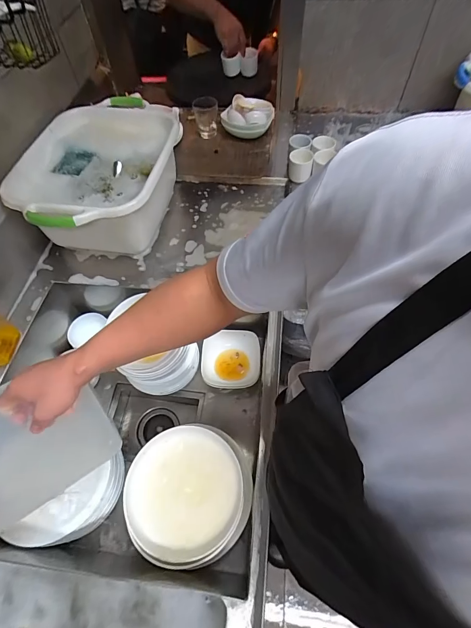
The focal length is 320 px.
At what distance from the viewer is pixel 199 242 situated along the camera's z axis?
2.793 feet

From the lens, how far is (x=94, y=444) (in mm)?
545

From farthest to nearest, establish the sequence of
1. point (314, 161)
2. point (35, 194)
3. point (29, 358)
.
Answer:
point (314, 161)
point (29, 358)
point (35, 194)

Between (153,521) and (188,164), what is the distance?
98.7 centimetres

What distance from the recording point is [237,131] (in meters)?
1.02

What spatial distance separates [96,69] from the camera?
1.06 m

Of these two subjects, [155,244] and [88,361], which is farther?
[155,244]

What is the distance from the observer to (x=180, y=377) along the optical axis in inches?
32.52

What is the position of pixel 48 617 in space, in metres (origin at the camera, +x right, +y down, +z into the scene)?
(-0.318, 0.516, 0.547)

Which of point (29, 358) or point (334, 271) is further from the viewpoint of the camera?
point (29, 358)

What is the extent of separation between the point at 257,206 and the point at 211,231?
0.17 meters

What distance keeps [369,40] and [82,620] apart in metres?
1.53

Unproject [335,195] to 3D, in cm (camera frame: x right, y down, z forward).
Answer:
(7.3, -8.6, 23.6)

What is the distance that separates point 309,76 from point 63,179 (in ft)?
2.68

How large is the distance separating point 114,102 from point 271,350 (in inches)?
32.07

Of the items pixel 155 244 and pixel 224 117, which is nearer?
pixel 155 244

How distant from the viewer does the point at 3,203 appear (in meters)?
0.72

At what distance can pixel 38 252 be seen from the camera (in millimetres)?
838

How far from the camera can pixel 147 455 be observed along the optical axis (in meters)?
0.65

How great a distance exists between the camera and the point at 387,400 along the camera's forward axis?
0.675 feet

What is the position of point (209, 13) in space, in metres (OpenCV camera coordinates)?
(-0.109, -1.237, 1.326)

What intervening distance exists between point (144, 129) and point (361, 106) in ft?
2.47

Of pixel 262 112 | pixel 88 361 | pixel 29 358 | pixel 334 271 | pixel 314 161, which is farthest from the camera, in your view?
pixel 262 112
